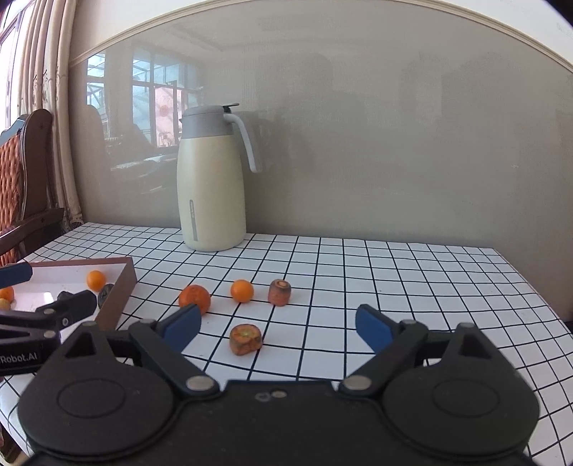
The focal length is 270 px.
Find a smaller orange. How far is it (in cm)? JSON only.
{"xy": [241, 288], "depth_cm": 35.1}
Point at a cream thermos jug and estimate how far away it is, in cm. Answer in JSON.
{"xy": [210, 174], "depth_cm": 44.9}
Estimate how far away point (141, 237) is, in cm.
57.0
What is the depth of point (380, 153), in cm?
49.6
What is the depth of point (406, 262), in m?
0.45
